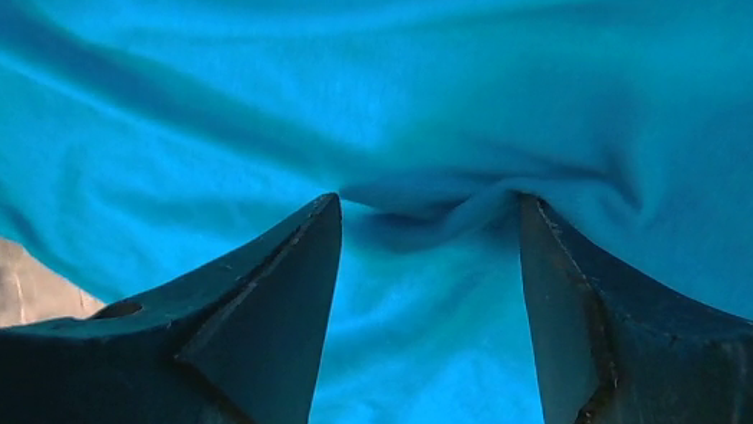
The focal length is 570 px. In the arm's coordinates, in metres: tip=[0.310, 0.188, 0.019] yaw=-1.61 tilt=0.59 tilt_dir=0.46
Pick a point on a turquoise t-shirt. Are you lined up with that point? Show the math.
Turquoise t-shirt: pixel (426, 9)
Spot straight below the gripper: (434, 201)
Error right in the picture ≈ -0.001 m
Error up in the picture ≈ 0.051 m
Picture right, in the arm's axes = (cos(yaw), sin(yaw)) = (cos(-1.61), sin(-1.61)) = (-0.039, -0.999)
Picture up, in the arm's axes = (-sin(yaw), cos(yaw)) = (0.999, -0.039)
Move = error right × picture right + error up × picture up = -0.001 × (-0.039, -0.999) + 0.051 × (0.999, -0.039) = (0.051, -0.001) m
Target = tip + move = (0.310, 0.188) + (0.051, -0.001) = (0.361, 0.187) m
Length of the move = √(0.051² + (-0.001)²) = 0.051 m
Lined up (within 0.02 m)? 0.051 ≥ 0.02, so no
